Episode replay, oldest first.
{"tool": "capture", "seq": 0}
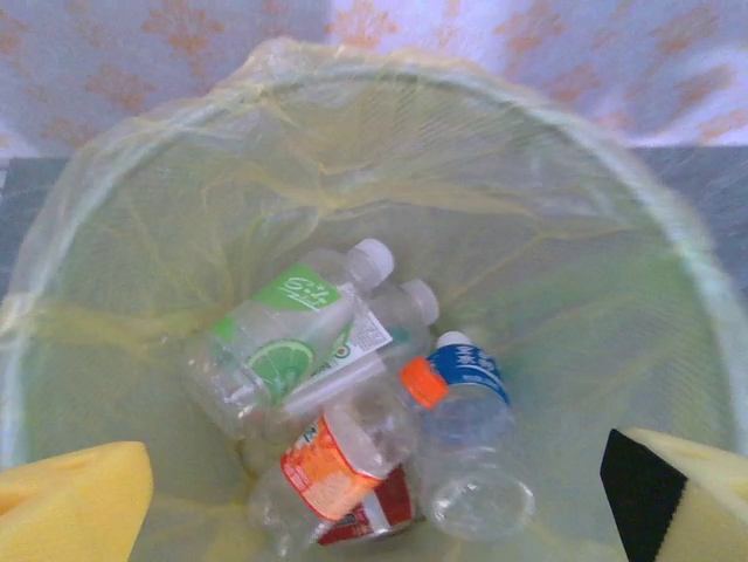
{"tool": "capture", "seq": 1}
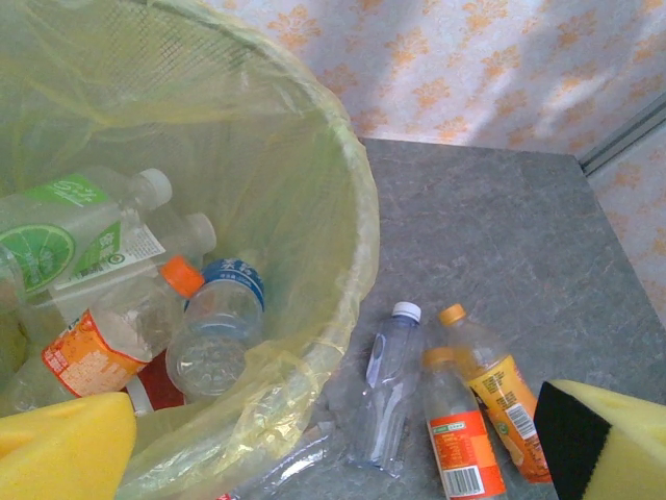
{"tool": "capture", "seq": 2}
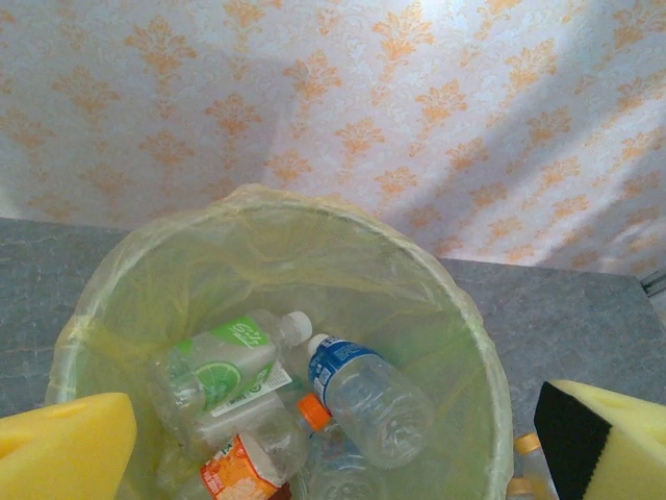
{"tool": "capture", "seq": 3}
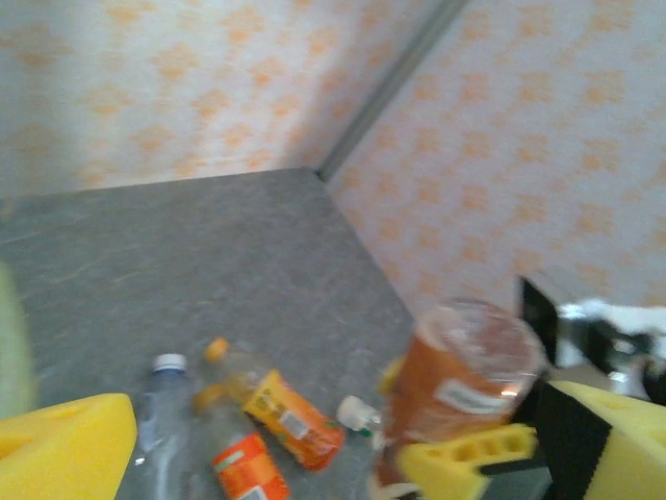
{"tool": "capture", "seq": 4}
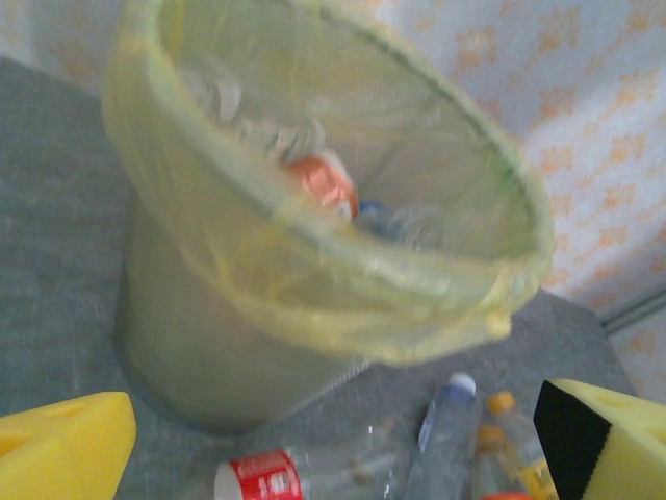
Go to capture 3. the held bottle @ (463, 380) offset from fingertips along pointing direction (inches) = 2.6
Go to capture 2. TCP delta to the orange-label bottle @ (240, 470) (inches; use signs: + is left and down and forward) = [2.9, 9.2, 5.9]
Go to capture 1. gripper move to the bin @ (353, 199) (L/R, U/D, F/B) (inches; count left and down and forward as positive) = [-0.4, -0.1, 5.3]
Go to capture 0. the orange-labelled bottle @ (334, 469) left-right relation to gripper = left
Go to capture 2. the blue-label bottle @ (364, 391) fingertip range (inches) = 9.6
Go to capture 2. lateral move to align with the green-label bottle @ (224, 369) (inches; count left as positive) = 3.5
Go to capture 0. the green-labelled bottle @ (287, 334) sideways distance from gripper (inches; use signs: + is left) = 2.0
